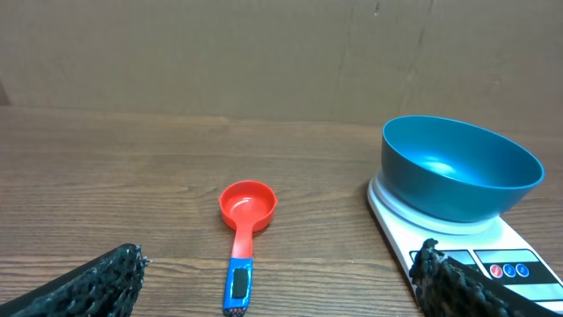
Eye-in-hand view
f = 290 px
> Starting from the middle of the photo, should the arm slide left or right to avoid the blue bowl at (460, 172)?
left
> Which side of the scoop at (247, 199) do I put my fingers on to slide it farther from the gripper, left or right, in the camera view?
right
